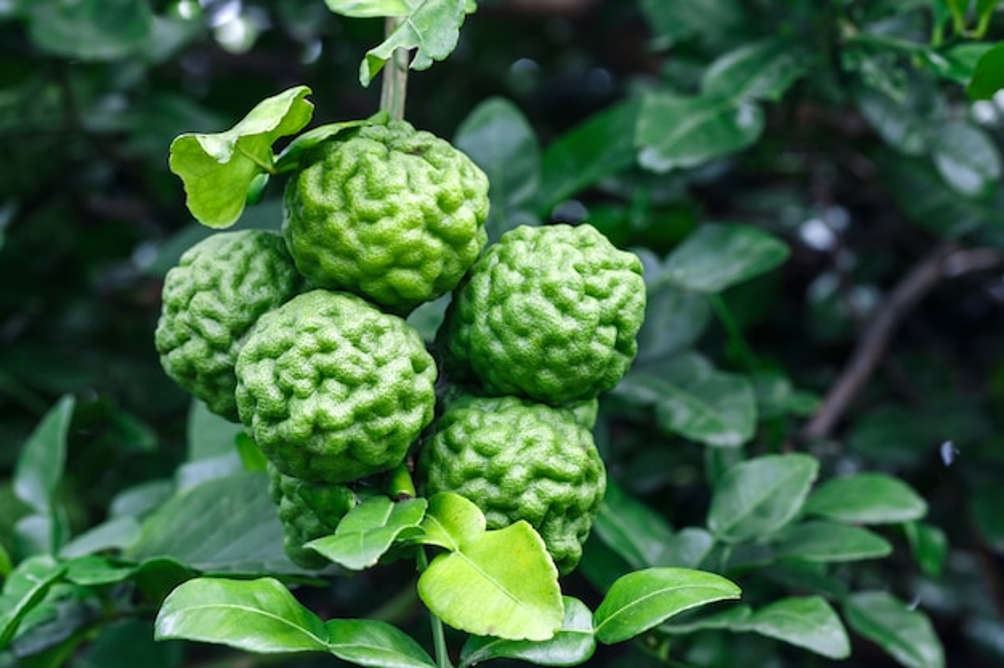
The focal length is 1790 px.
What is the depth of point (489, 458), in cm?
50.6
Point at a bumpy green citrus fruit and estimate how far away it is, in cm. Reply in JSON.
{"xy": [387, 215], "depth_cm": 50.3}
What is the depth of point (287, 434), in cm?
49.4
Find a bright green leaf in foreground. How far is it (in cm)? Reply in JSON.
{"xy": [241, 617], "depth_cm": 48.0}
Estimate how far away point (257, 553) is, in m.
0.589
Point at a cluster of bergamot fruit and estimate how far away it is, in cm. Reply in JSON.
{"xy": [377, 372], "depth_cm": 49.7}
